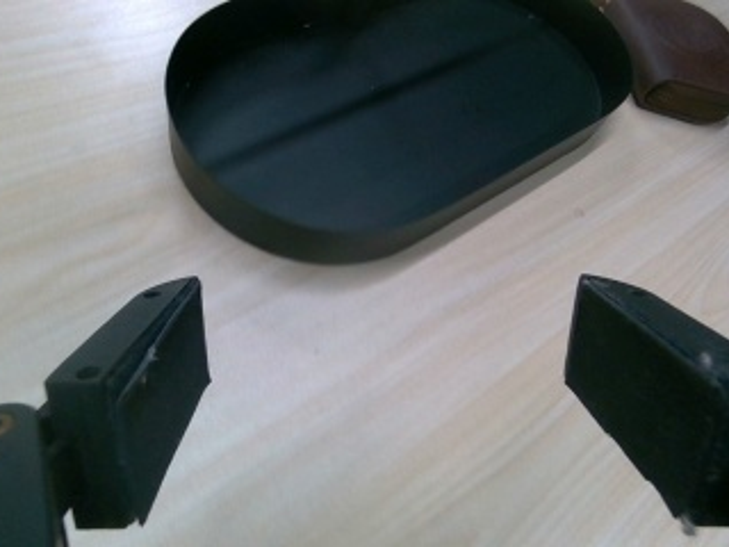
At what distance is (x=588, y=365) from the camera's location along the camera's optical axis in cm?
9.3

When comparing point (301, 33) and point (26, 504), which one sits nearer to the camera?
point (26, 504)

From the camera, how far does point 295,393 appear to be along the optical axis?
19.5cm

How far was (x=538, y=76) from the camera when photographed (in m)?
0.326

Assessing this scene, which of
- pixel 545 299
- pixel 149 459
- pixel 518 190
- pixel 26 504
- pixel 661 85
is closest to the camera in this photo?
pixel 26 504

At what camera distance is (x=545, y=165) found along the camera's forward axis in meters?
0.288

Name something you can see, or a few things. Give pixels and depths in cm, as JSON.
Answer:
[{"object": "brown zipped leather pouch", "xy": [689, 55], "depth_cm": 33.4}, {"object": "black oval tray", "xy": [313, 235], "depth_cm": 20.2}]

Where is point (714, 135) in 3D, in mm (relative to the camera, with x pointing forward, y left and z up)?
(348, -238, 94)

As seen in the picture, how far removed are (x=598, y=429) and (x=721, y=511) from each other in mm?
165

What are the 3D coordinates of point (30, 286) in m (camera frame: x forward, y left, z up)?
(0.188, 0.132, -0.005)

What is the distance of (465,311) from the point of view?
0.233 metres

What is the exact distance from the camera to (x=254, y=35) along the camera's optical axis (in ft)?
0.896

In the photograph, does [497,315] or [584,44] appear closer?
[497,315]

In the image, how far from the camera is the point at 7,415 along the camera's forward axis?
0.062 meters

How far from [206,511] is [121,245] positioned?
4.38 inches

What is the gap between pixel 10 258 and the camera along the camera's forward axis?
190 mm

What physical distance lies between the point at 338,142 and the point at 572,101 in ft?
0.545

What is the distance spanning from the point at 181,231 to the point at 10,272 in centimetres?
6.8
